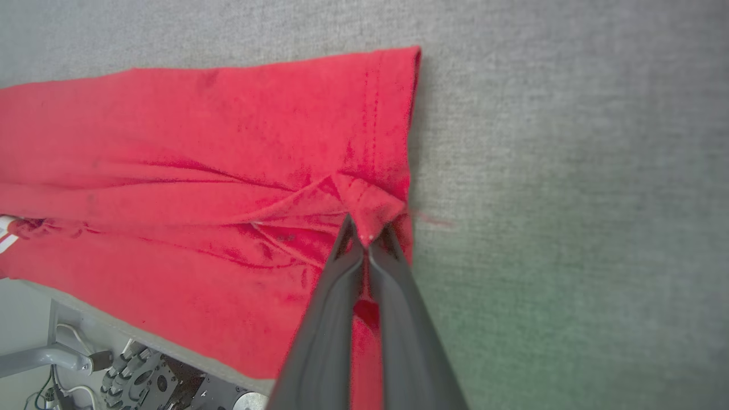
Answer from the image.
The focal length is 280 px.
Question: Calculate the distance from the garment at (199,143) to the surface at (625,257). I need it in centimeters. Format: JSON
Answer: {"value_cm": 16.6}

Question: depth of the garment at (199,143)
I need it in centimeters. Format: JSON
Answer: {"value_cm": 12.9}

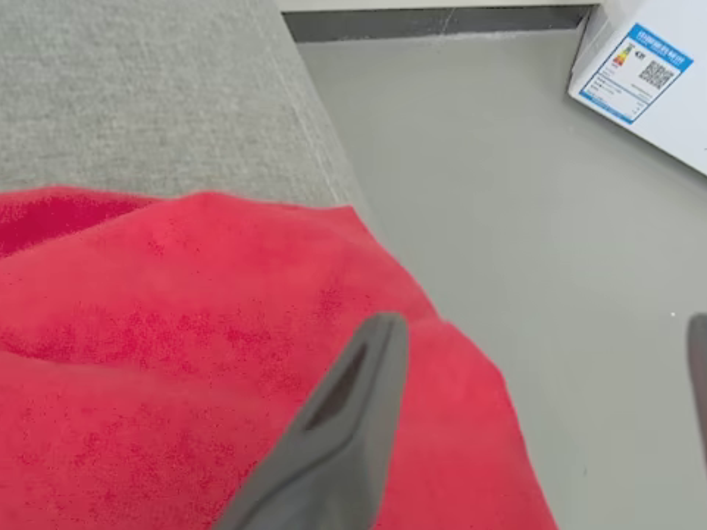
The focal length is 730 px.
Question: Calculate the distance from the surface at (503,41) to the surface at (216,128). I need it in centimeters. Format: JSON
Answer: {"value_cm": 57.0}

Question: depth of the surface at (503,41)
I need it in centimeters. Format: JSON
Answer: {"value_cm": 72.3}

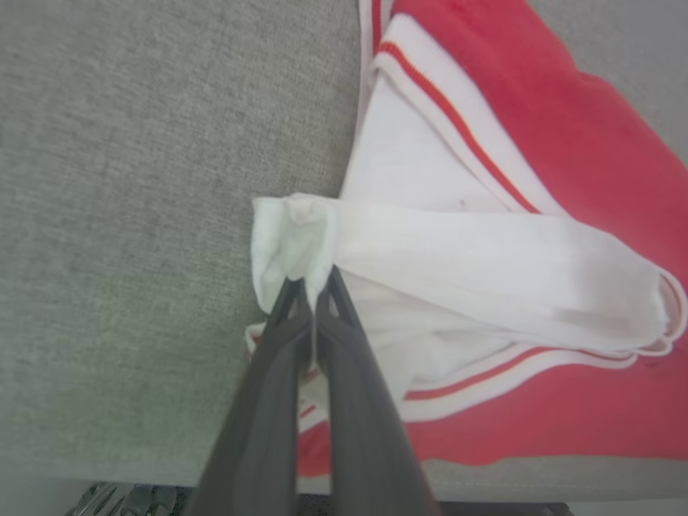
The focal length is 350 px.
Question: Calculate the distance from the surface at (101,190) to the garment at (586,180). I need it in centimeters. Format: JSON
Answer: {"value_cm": 19.5}

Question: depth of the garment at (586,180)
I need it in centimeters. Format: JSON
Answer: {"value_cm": 16.4}

